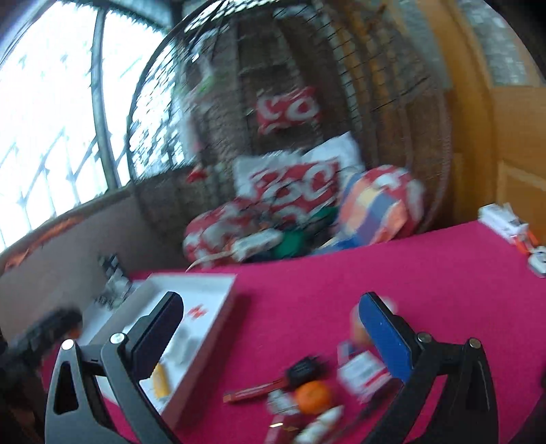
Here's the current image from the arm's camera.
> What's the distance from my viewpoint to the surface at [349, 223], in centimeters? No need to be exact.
approximately 58 cm
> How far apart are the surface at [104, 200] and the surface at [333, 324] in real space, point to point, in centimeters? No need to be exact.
approximately 79 cm
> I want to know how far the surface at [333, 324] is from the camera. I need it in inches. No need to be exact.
approximately 11 in
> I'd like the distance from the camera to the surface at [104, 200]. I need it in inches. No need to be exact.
approximately 23 in
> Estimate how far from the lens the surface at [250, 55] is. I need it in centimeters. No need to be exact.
approximately 70 cm
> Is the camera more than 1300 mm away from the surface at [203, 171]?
no
